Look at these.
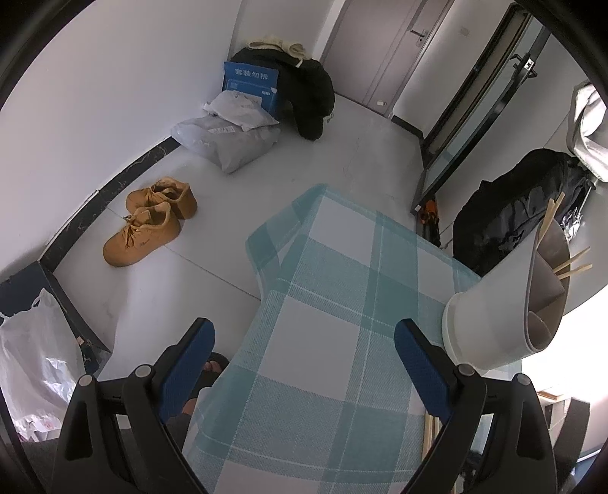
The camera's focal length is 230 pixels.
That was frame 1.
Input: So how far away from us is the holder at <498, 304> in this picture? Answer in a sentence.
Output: The camera is separated from the holder at <498, 304> by 6.3 inches.
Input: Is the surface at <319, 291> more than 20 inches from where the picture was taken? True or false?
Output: false
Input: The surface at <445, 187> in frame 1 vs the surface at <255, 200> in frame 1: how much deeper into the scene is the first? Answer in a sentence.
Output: The range offset of the surface at <445, 187> in frame 1 beyond the surface at <255, 200> in frame 1 is 9.4 inches.
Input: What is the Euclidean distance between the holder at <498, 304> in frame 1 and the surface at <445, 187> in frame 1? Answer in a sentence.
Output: The real-world distance between the holder at <498, 304> in frame 1 and the surface at <445, 187> in frame 1 is approximately 45.5 inches.
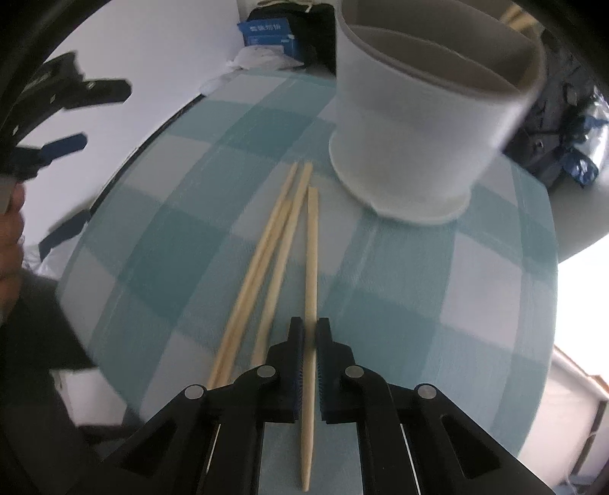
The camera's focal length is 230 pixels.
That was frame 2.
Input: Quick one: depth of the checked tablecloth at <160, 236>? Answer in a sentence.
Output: Relative to the camera, the checked tablecloth at <160, 236> sits at a depth of 5.6 inches.
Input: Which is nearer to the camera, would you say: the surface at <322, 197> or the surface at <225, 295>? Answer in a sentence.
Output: Of the surface at <322, 197> and the surface at <225, 295>, nearest the camera position is the surface at <225, 295>.
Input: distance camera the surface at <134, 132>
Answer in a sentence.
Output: Measured from the camera, the surface at <134, 132> is 24.1 inches away.
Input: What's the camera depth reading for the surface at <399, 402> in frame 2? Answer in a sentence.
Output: The camera's distance to the surface at <399, 402> in frame 2 comes out to 2.5 inches.
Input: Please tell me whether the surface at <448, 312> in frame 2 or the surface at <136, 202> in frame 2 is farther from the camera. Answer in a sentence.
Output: Checking the surface at <448, 312> in frame 2 against the surface at <136, 202> in frame 2, the farther from the camera turns out to be the surface at <136, 202> in frame 2.
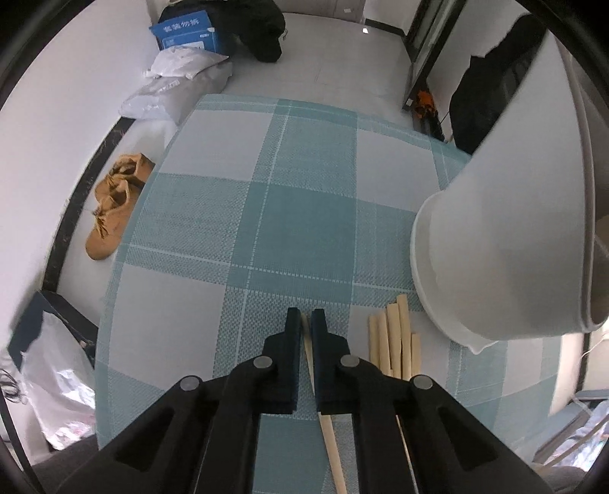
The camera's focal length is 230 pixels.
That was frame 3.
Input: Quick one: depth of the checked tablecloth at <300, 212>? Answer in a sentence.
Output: Seen from the camera, the checked tablecloth at <300, 212> lies at a depth of 5.7 inches.
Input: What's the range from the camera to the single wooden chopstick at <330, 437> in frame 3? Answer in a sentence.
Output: The single wooden chopstick at <330, 437> in frame 3 sits 4.2 inches from the camera.
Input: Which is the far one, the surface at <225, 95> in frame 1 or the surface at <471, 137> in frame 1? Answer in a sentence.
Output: Of the surface at <225, 95> in frame 1 and the surface at <471, 137> in frame 1, the one with the larger depth is the surface at <225, 95> in frame 1.
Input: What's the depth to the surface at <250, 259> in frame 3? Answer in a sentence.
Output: The image puts the surface at <250, 259> in frame 3 at a depth of 5.2 inches.
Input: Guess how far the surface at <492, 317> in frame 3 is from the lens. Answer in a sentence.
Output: The distance from the camera to the surface at <492, 317> in frame 3 is 3.2 inches.
